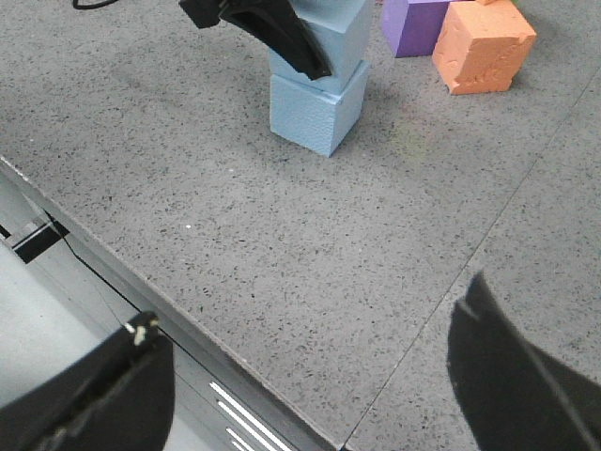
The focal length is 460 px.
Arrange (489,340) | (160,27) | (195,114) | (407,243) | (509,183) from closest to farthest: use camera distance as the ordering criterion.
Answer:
(489,340) < (407,243) < (509,183) < (195,114) < (160,27)

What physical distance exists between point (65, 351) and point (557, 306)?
1.09m

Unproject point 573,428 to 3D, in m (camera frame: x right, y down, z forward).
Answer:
(0.039, 0.030, 0.065)

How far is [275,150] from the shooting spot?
1.309 ft

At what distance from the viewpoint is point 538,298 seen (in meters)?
0.33

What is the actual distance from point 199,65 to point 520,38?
0.30 meters

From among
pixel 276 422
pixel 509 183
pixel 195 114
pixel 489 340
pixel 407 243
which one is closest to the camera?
pixel 489 340

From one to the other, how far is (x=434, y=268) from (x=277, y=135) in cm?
17.6

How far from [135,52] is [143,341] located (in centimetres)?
43.6

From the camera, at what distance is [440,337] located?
306 millimetres

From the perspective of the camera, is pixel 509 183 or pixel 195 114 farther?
pixel 195 114

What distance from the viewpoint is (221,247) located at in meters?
0.34

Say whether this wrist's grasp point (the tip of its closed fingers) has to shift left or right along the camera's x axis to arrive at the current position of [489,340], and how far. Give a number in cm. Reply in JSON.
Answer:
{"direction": "right", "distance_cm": 3.5}

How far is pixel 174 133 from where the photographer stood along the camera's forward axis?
0.40 m

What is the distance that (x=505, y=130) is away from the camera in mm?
429

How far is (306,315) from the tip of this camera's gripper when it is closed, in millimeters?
198

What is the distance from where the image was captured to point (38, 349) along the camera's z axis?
3.580 ft

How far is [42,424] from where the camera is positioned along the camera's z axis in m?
0.07

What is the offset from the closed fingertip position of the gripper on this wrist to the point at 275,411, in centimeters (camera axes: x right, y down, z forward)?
(-1.7, 9.2, 17.7)

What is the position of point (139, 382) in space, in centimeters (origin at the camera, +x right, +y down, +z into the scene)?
(-3.3, 3.5, 9.7)

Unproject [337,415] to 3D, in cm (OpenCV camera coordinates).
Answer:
(2.4, 11.9, 27.5)

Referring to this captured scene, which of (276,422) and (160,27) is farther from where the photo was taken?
(160,27)

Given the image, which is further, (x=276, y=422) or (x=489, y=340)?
(x=276, y=422)

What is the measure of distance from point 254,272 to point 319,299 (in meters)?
0.05

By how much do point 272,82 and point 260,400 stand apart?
0.24 meters

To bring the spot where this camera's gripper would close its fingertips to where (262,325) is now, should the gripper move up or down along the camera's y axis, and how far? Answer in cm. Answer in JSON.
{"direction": "down", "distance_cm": 4.1}

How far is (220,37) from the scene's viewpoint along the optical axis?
19.34 inches
